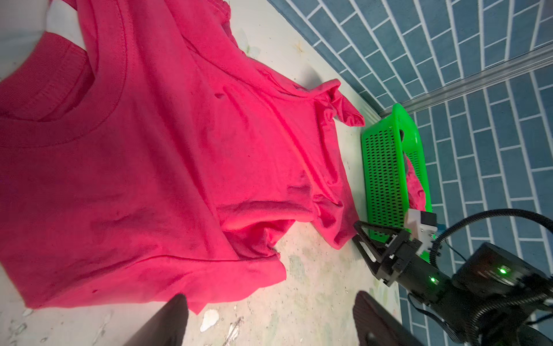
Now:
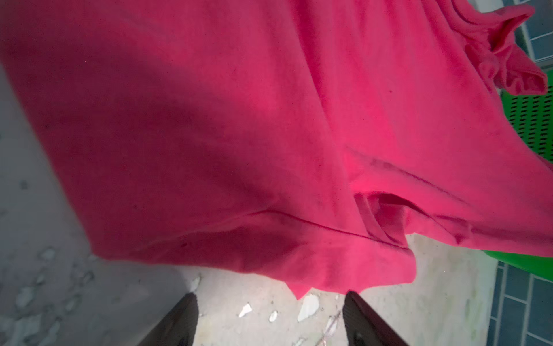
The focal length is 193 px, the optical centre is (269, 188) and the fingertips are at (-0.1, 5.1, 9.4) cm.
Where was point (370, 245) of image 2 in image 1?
[239, 264]
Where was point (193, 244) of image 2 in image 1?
[101, 289]
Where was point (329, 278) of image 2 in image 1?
[213, 293]
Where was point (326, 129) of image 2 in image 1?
[196, 195]
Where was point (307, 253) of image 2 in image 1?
[192, 279]
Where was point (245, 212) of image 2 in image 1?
[137, 260]
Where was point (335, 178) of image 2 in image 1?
[205, 226]
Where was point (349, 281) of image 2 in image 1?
[229, 293]
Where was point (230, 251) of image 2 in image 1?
[131, 289]
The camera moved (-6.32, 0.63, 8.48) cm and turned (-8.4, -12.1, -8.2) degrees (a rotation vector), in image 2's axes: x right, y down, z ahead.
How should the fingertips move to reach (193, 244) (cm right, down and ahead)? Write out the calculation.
Match in image 1: (101, 289)
Lens distortion: small
Without the rotation = (101, 289) rotated by (8.4, 12.1, 8.2) degrees = (160, 227)
Shift in x = 160 - 193 = -33 px
Pixels from centre = 160 - 269 = -109 px
Depth = (focal length × move right - pixels from centre × move ahead) / shift = (193 × (-6.32) - (-109) × 8.48) / (-33) = (-1219.76 - (-924.32)) / (-33) = -295.44 / (-33) = 9.0 cm
Right of the camera ≈ -3.5 cm
Down from the camera ≈ 2.4 cm
From the fingertips = (right, down, depth) - fingertips = (-3.5, 2.4, 9.0) - (-0.1, 5.1, 9.4) = (-3.4, -2.7, -0.4) cm
Between the fingers? no
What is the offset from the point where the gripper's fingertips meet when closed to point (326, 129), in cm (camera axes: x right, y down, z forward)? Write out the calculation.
Match in image 1: (196, 195)
Lens distortion: small
Without the rotation = (196, 195) rotated by (8.4, 12.1, 8.2) degrees = (241, 160)
Shift in x = 241 - 326 = -85 px
Pixels from centre = 241 - 269 = -28 px
Depth = (focal length × move right - pixels from centre × move ahead) / shift = (193 × (-6.32) - (-28) × 8.48) / (-85) = (-1219.76 - (-237.44)) / (-85) = -982.32 / (-85) = 11.6 cm
Right of the camera ≈ 3.5 cm
Down from the camera ≈ -3.3 cm
From the fingertips = (right, down, depth) - fingertips = (3.5, -3.3, 11.6) - (-0.1, 5.1, 9.4) = (3.6, -8.4, 2.2) cm
Between the fingers? no
